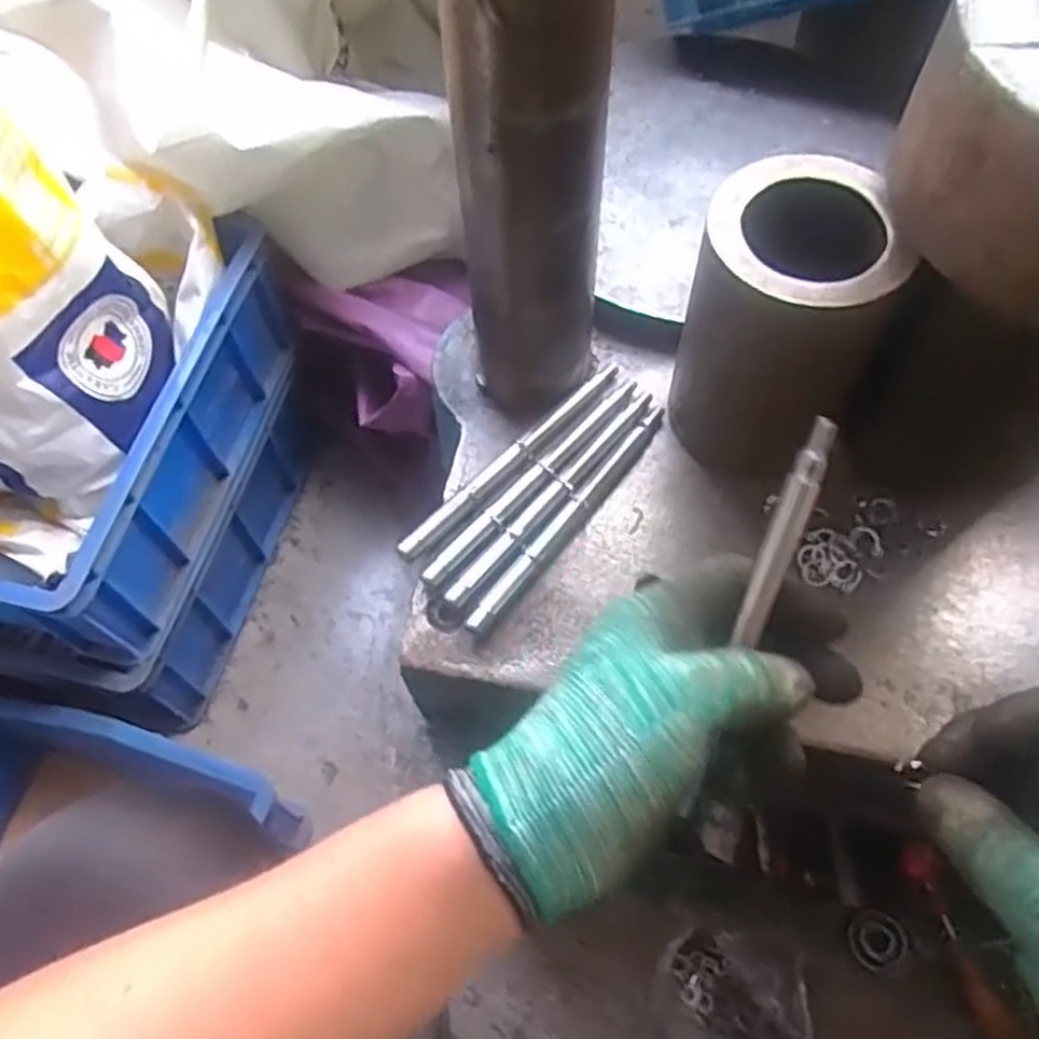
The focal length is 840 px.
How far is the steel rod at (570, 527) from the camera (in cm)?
43.4
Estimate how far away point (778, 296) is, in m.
0.364
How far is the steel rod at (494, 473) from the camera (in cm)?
45.3
